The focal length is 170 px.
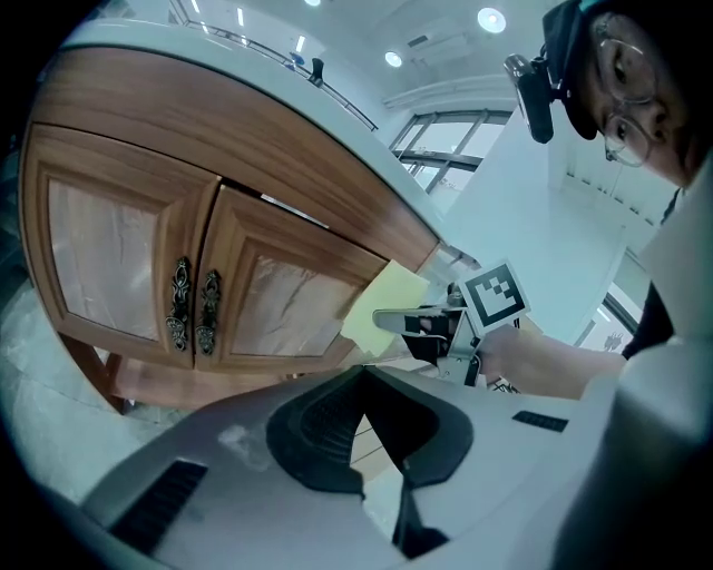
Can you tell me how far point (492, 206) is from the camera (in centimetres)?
192.3

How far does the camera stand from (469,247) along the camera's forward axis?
2093mm

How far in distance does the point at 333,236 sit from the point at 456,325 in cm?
17.0

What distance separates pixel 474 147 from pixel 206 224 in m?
4.543

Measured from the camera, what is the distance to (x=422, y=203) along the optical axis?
0.188m

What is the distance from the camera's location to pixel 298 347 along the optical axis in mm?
272

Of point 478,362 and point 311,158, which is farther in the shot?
point 478,362

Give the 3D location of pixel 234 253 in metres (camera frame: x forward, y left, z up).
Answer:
(0.136, 0.118, 0.029)

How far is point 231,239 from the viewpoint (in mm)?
128

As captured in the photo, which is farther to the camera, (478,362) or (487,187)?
(487,187)

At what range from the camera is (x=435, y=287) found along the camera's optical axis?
82.42 inches

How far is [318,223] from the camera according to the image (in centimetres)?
15.8

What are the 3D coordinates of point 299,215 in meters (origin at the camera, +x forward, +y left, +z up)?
(0.145, 0.056, 0.064)

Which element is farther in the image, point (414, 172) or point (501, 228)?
point (414, 172)

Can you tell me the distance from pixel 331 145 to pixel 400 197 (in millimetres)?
94

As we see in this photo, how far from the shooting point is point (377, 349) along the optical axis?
0.827ft

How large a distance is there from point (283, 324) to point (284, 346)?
5.5 cm

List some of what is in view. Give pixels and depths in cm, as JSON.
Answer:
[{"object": "cabinet doors", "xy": [211, 291], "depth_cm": 14.0}, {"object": "cloth", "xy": [381, 306], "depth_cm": 24.9}, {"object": "paired ornate handles", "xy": [207, 313], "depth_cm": 15.0}]
